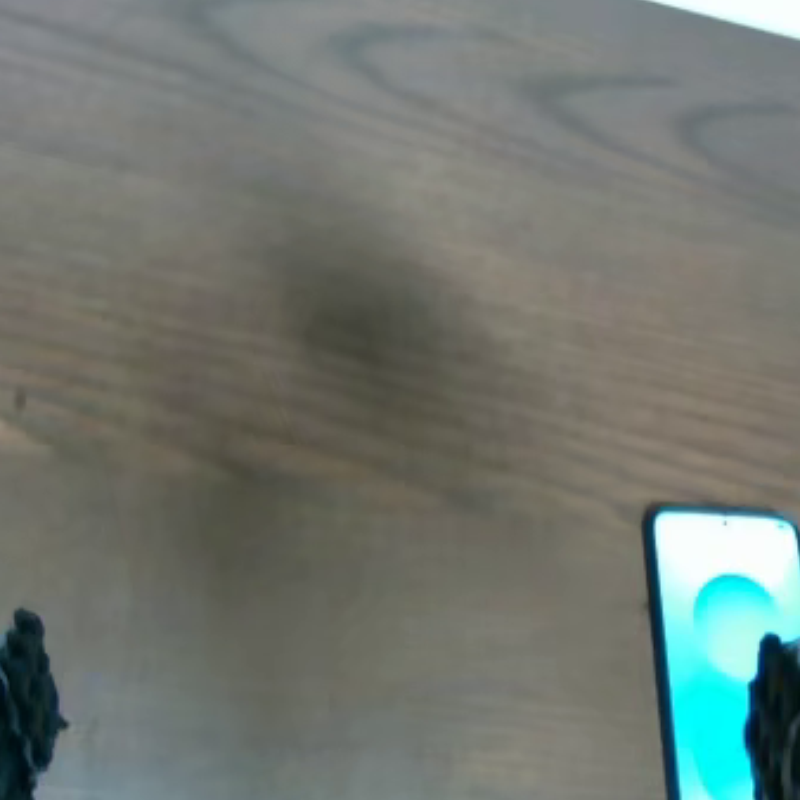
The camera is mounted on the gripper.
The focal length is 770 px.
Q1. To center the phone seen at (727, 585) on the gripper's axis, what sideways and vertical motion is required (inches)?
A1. It's 5.5 in right and 5.7 in down in the gripper's frame.

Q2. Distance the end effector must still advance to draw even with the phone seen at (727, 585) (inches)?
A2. About 7.9 in.

